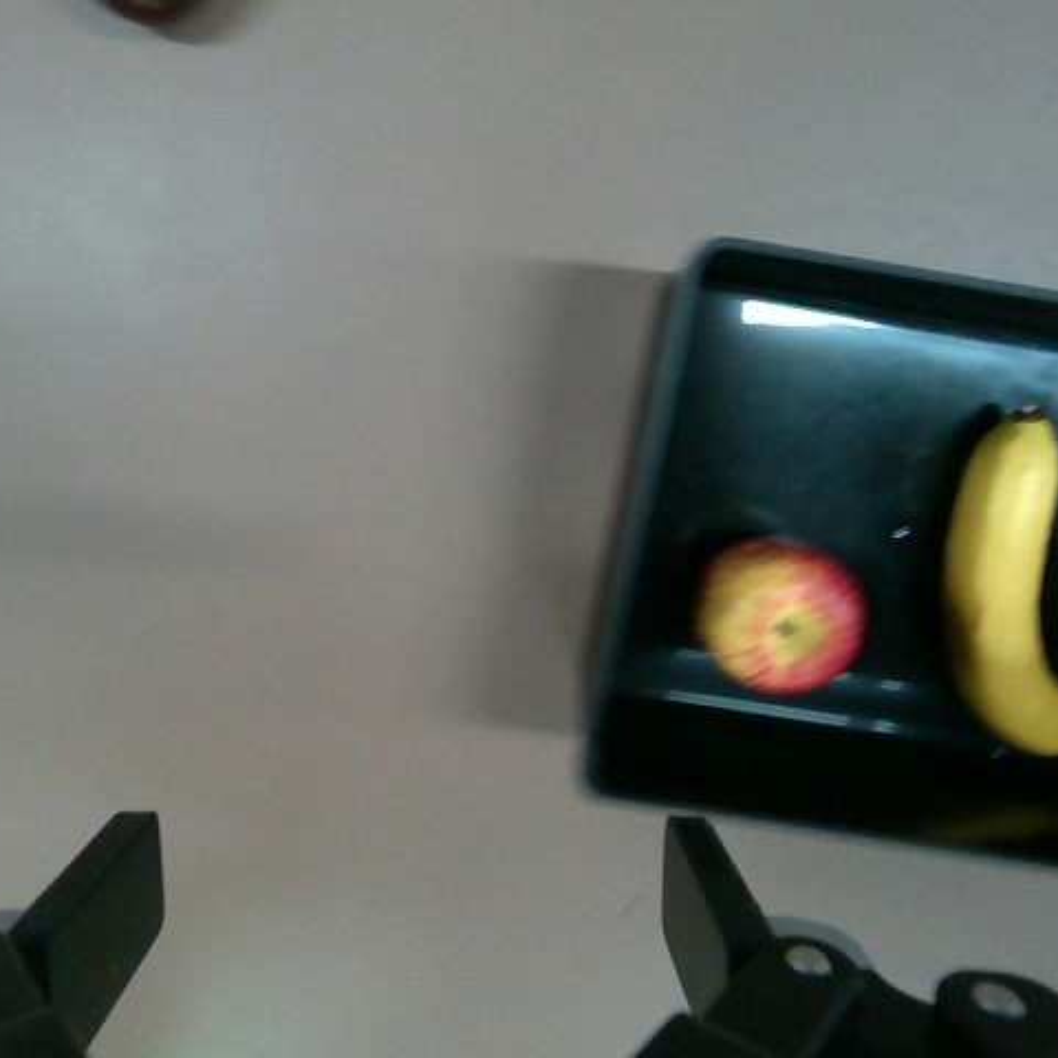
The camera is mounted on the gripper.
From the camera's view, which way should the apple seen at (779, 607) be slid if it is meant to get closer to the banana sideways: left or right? Right.
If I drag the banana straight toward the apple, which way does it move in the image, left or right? Left.
